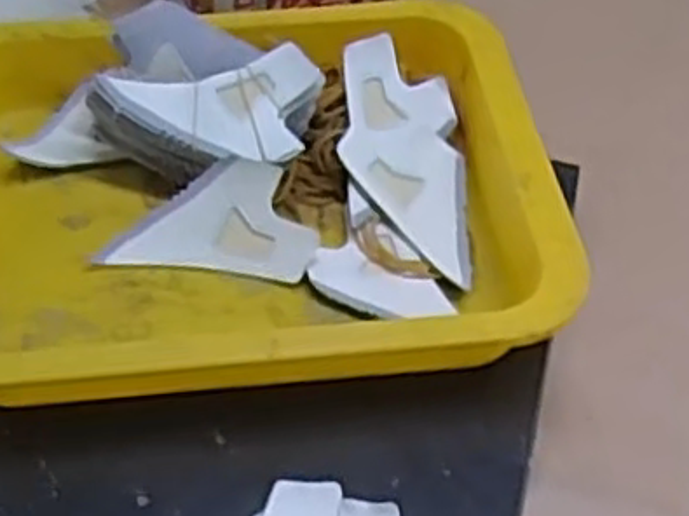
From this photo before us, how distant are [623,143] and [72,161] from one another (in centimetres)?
26.2

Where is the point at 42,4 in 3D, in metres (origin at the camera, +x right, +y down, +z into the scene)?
(-0.154, -0.130, 0.558)

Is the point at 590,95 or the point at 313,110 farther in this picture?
the point at 590,95

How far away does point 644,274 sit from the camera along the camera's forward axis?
486 millimetres

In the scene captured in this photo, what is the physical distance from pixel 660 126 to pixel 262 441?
272 millimetres

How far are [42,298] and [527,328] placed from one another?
189 millimetres

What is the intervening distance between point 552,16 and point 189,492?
34.3 centimetres

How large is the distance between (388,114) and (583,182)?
0.105 m

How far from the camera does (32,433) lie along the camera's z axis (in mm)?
391

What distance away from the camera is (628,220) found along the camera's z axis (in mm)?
509

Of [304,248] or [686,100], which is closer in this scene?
[304,248]

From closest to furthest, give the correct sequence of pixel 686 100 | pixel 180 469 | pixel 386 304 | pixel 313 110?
pixel 180 469 → pixel 386 304 → pixel 313 110 → pixel 686 100

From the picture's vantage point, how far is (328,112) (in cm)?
48.0

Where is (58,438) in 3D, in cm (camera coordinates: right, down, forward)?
(-10.3, 6.5, 39.0)

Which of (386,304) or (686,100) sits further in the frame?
(686,100)

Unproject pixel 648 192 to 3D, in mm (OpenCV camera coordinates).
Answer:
(140, -30, 519)

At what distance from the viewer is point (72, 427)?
39.3 cm

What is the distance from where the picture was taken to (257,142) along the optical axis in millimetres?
447

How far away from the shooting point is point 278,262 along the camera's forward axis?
43.7 cm

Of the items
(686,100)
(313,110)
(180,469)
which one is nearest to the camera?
(180,469)

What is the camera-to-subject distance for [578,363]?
1.481 feet

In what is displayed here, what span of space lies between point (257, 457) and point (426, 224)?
0.126m

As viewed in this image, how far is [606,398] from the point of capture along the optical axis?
1.446 ft
